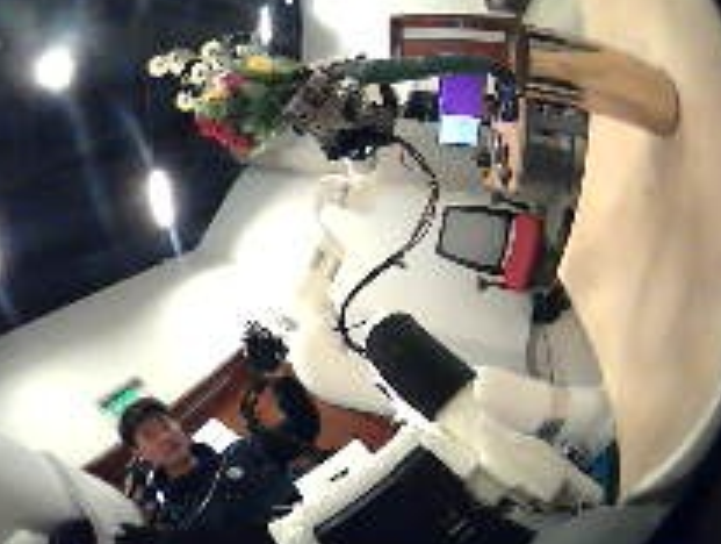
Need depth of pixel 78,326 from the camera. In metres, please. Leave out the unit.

1.33

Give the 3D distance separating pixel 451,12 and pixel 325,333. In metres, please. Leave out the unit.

4.65

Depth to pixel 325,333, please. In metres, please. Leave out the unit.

0.50

